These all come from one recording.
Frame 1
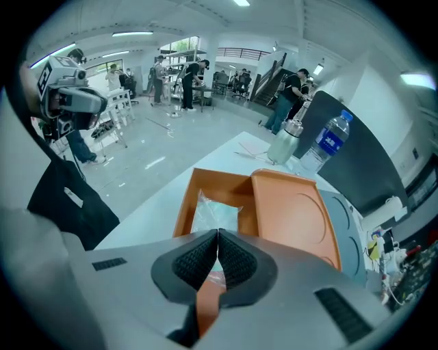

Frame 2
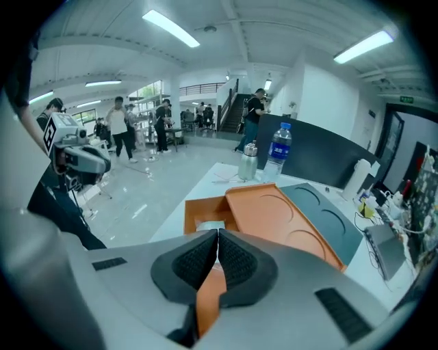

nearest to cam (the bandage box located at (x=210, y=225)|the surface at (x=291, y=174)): bandage box located at (x=210, y=225)
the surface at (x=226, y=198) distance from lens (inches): 8.7
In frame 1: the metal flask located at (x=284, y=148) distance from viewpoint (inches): 10.4
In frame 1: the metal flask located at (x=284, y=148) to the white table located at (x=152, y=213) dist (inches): 14.0
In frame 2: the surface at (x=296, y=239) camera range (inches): 5.2
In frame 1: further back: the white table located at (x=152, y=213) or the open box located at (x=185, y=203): white table
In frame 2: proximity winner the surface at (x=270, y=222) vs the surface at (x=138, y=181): surface at (x=270, y=222)
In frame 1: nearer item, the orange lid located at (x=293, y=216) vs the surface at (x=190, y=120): orange lid located at (x=293, y=216)
